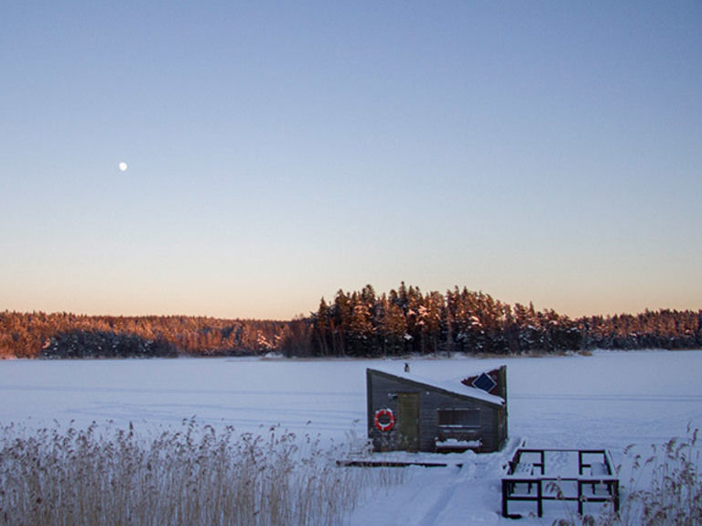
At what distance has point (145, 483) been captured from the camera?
10.1 meters

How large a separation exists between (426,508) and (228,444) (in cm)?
747

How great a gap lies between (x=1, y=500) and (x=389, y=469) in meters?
6.69

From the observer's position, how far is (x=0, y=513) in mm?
7832

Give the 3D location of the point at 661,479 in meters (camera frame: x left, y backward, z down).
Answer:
(-5.37, -12.14, 3.77)

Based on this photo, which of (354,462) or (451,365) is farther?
(451,365)

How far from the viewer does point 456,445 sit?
598 inches

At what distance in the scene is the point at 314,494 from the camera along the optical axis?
10444 millimetres

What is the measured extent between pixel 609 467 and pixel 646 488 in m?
0.96

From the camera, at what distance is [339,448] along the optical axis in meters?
15.6

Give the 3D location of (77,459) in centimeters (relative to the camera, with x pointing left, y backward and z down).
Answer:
(445, -1124, 321)

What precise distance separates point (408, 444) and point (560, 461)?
3.21 metres

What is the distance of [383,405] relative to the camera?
15.6 metres

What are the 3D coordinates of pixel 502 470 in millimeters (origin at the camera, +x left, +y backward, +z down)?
(-2790, -12897, 3854)

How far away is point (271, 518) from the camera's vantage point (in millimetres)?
8569

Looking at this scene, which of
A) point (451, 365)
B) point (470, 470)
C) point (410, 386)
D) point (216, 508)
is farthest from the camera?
point (451, 365)

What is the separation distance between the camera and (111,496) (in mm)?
9081

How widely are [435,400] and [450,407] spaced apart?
1.23ft

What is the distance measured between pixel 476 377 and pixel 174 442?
7582 mm

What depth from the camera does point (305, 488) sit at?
36.8 ft

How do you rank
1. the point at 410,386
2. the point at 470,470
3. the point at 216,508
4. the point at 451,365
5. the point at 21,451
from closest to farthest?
the point at 216,508
the point at 21,451
the point at 470,470
the point at 410,386
the point at 451,365

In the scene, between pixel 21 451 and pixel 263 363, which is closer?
pixel 21 451

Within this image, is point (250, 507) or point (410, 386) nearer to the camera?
point (250, 507)
